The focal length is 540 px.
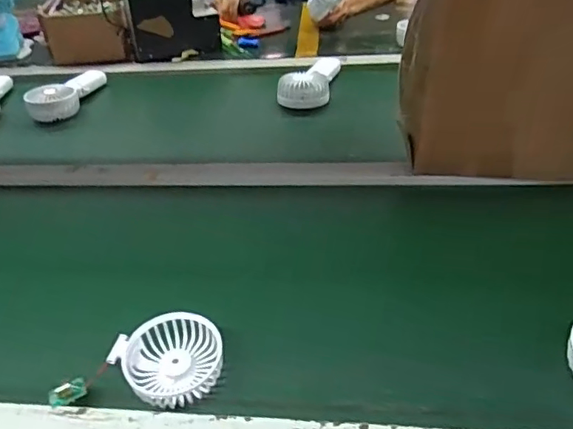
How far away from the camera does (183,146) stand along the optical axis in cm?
99.4

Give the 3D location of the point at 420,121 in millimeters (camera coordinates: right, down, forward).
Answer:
(160, -113, 655)

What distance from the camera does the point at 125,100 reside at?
3.325 ft

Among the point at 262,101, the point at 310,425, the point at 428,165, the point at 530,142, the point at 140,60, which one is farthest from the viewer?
the point at 140,60

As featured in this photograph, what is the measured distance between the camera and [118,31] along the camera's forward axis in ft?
3.676

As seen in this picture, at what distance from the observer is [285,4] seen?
1.490 metres

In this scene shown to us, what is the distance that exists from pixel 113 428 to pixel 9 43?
1055mm

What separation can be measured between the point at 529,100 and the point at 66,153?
2.498 feet

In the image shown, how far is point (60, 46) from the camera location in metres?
1.084

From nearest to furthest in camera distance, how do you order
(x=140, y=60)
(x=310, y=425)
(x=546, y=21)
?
1. (x=310, y=425)
2. (x=546, y=21)
3. (x=140, y=60)

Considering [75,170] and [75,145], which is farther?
[75,145]

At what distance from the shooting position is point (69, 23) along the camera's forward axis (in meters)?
1.062

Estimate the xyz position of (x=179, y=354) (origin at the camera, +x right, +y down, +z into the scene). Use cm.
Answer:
(-10.2, 13.2, 51.6)

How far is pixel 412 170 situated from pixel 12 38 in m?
0.981

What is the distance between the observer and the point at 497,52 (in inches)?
21.32

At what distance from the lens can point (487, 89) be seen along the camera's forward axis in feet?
1.884

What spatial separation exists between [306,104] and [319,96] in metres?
0.025

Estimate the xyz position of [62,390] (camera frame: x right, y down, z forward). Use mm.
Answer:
(-196, 153, 473)

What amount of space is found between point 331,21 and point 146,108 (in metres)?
0.455

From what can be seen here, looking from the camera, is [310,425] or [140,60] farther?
[140,60]

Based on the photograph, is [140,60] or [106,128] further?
[140,60]

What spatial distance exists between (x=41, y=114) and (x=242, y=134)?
356 millimetres

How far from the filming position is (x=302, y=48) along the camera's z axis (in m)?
1.124
